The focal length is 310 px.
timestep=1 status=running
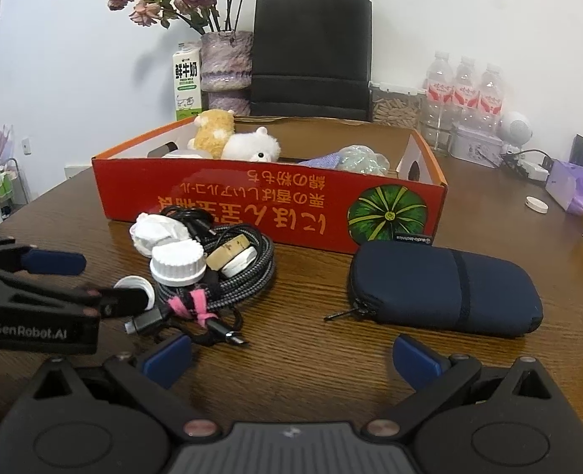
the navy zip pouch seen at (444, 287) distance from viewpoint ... 174mm
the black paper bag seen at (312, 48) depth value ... 564mm
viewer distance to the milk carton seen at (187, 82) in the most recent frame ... 688mm
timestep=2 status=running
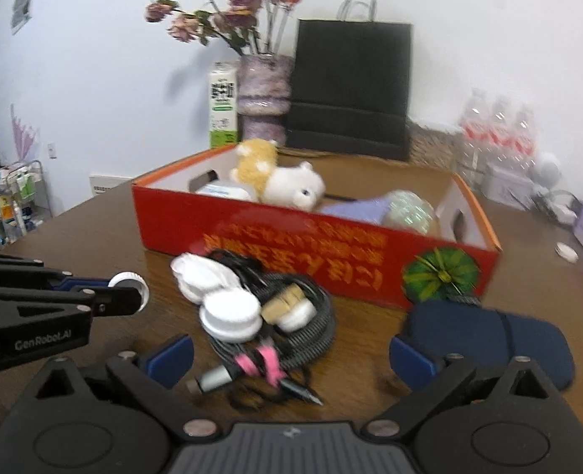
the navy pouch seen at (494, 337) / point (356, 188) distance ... 304mm
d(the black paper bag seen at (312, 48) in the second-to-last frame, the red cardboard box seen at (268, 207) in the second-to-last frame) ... 493mm
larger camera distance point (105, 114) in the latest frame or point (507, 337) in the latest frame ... point (105, 114) in the latest frame
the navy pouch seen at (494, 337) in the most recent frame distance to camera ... 168mm
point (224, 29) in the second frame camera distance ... 614mm
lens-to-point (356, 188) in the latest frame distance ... 438mm
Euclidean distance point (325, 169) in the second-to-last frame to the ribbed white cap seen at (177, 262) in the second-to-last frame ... 120mm
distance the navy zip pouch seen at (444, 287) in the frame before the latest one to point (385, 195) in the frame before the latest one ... 78mm
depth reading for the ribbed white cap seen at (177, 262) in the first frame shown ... 196mm
